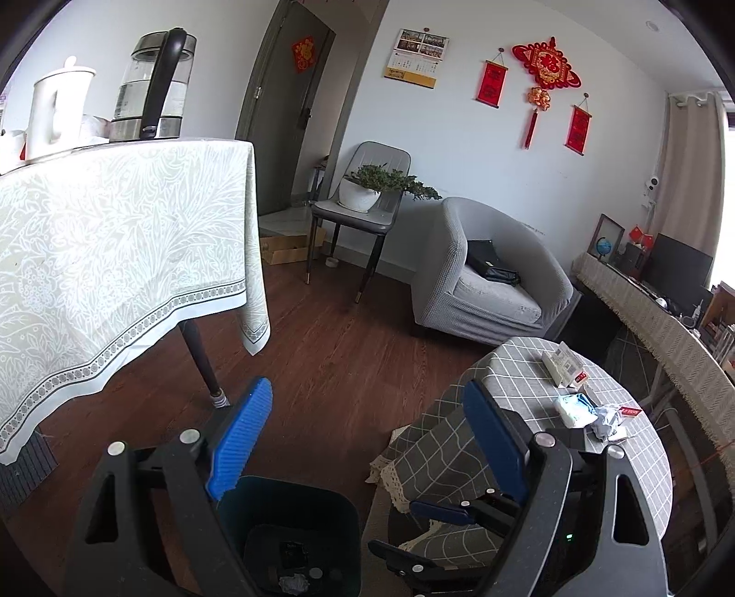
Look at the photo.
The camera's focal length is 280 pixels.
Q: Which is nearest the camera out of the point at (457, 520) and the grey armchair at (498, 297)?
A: The point at (457, 520).
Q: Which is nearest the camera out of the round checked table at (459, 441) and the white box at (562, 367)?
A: The round checked table.
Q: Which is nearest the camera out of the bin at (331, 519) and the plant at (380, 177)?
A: The bin.
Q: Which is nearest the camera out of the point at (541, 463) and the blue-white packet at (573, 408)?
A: The point at (541, 463).
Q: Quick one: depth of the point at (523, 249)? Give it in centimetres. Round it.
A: 137 centimetres.
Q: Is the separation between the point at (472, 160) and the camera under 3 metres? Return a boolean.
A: True
